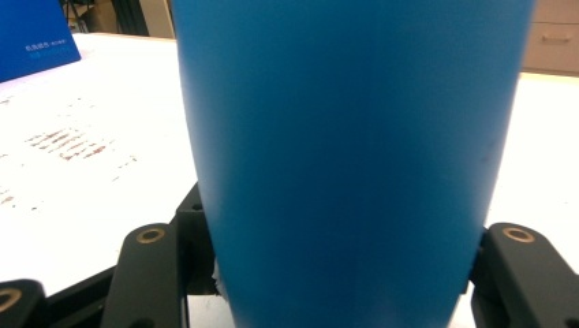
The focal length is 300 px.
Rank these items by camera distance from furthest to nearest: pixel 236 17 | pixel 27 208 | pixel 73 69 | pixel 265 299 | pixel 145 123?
pixel 73 69, pixel 145 123, pixel 27 208, pixel 265 299, pixel 236 17

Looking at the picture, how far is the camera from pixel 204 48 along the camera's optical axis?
0.147 feet

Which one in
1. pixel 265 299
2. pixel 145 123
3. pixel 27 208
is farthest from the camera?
pixel 145 123

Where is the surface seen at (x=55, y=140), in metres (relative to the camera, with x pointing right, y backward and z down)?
(-0.229, -0.289, -0.023)

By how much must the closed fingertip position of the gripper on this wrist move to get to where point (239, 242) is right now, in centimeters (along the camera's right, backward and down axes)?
(-1.8, 5.5, 0.9)

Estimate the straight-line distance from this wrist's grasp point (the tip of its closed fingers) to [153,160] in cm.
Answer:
18.3

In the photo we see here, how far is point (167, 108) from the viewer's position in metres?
0.328

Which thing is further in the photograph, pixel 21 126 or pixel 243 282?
pixel 21 126

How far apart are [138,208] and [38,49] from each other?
17.06 inches

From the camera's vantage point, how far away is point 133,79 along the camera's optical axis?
16.06 inches

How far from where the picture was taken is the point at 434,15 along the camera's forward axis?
0.035 meters

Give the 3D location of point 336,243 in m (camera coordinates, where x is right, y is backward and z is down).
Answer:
(0.008, -0.049, 0.013)

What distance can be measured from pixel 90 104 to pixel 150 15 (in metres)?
2.670

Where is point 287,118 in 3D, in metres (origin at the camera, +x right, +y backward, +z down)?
(0.000, -0.042, -0.006)

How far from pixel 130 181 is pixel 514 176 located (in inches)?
11.09

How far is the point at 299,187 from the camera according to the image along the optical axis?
46 millimetres

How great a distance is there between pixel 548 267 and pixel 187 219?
0.083 meters

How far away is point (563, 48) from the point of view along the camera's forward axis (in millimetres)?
1740

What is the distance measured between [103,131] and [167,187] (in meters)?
0.133

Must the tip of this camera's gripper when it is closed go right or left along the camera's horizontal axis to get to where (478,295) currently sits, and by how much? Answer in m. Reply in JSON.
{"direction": "right", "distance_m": 0.037}

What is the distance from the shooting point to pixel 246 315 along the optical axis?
0.218 ft

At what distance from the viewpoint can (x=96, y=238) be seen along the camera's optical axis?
18.4 centimetres

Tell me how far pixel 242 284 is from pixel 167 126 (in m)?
0.265

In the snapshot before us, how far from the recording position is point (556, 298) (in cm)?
5.5

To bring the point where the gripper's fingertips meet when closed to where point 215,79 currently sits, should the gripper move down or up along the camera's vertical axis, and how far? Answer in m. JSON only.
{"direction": "up", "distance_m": 0.019}

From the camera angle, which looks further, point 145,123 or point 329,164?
point 145,123
